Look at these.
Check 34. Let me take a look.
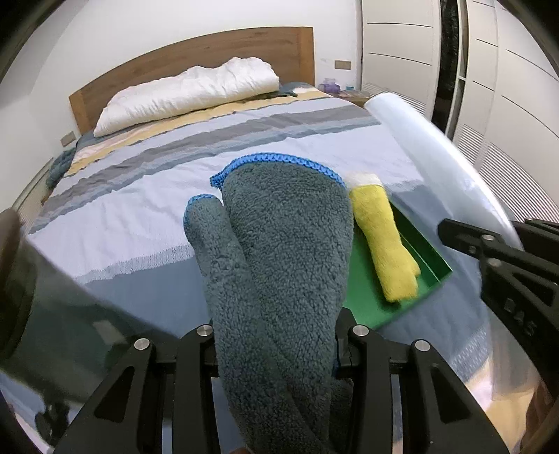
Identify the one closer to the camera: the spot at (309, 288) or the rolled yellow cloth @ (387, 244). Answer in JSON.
{"estimate": "spot at (309, 288)"}
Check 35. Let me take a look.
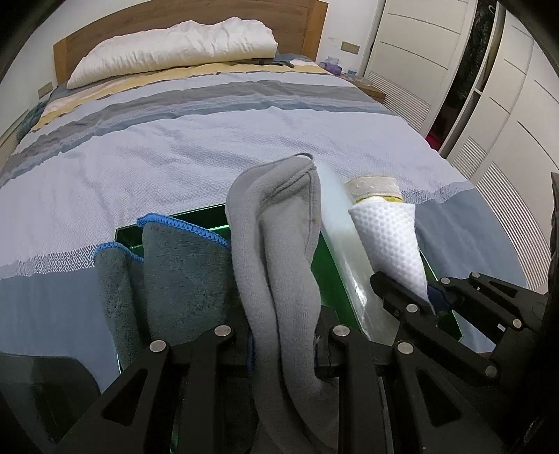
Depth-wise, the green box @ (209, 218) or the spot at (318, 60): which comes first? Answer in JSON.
{"estimate": "green box @ (209, 218)"}
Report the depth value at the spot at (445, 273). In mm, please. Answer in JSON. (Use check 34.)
{"estimate_mm": 213}
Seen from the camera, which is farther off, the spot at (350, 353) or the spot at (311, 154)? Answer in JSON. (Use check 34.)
{"estimate": "spot at (311, 154)"}
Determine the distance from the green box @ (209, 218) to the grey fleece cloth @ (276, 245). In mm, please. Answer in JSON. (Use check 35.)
{"estimate_mm": 105}
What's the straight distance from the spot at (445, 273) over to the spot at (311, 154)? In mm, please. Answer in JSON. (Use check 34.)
{"estimate_mm": 379}
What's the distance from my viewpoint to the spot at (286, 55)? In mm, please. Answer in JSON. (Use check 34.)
{"estimate_mm": 1101}
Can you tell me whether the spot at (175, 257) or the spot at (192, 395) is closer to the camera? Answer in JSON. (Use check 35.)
{"estimate": "spot at (192, 395)"}
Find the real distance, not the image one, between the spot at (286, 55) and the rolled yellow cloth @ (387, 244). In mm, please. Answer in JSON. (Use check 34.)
{"estimate_mm": 1526}
